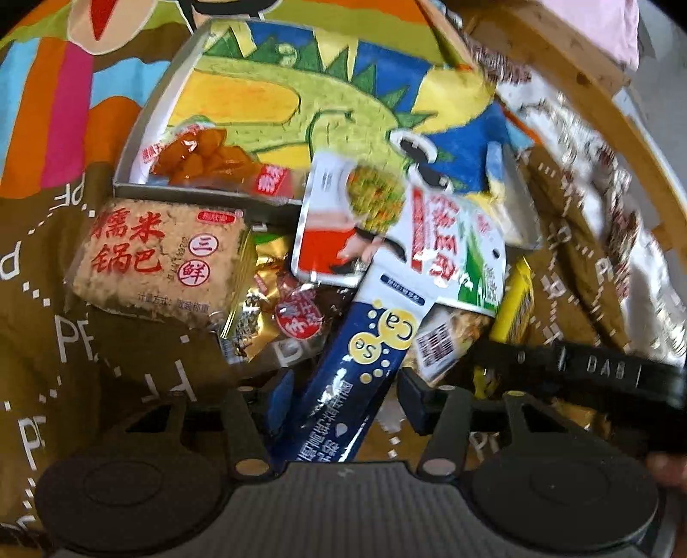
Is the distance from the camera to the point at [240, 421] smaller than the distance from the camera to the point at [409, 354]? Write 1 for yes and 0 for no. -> 1
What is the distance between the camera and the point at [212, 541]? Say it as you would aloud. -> Four centimetres.
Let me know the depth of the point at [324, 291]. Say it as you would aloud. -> Eighteen centimetres.
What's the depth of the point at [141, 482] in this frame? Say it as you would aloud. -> Five centimetres.
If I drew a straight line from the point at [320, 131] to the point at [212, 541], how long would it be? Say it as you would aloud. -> Twenty-nine centimetres.
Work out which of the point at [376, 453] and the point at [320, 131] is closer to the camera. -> The point at [376, 453].
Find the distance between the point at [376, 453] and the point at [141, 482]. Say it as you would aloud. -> Fifteen centimetres.
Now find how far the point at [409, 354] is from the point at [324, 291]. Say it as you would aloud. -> Six centimetres.
